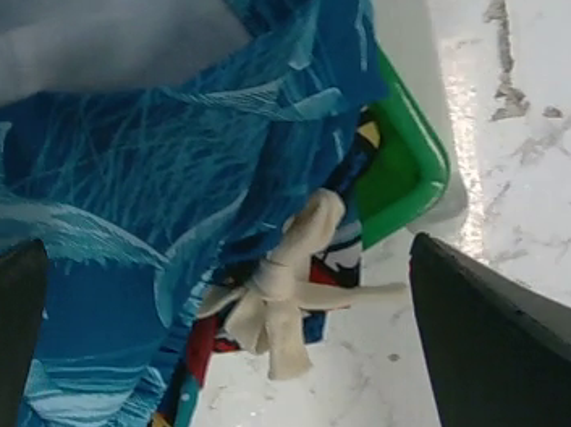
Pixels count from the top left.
Should you shift left or right to be lined up with the white drawstring? Reply in plain English.
=> Right for the white drawstring.
how far ahead along the gripper direction is the white drawstring
Reply in plain English.
=> 0.02 metres ahead.
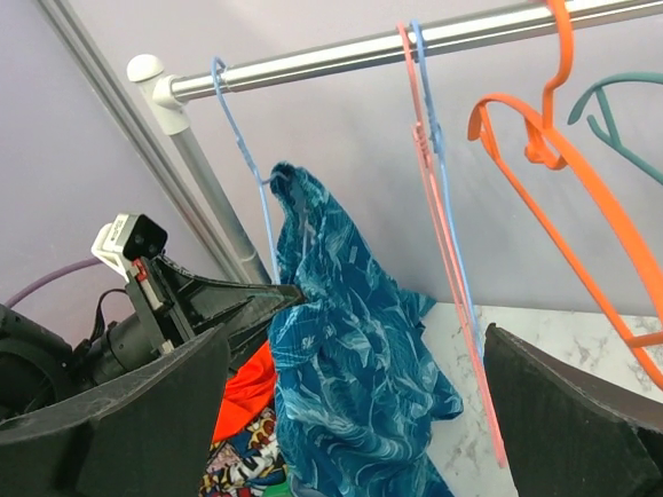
how far ahead along the gripper direction is the printed cloth located at column 361, row 392
Reply in plain English.
=> 0.10 metres ahead.
